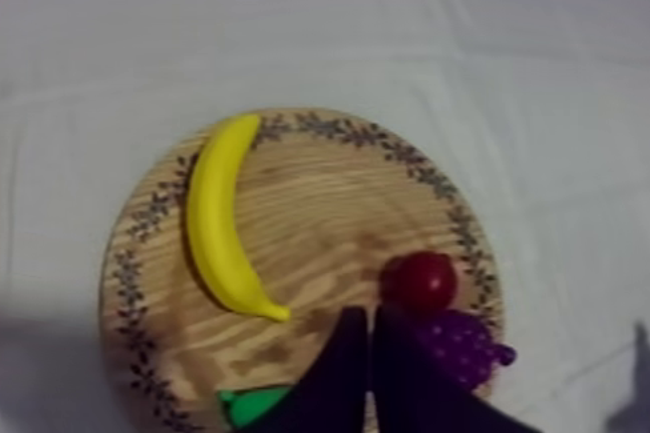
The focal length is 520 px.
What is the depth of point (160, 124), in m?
0.392
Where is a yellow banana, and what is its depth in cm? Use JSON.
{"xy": [224, 215], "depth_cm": 34.5}
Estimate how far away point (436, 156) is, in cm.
48.2
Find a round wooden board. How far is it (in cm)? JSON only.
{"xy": [328, 201], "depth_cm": 42.2}
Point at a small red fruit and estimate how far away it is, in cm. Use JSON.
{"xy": [422, 281], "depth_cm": 38.6}
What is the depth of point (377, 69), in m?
0.487
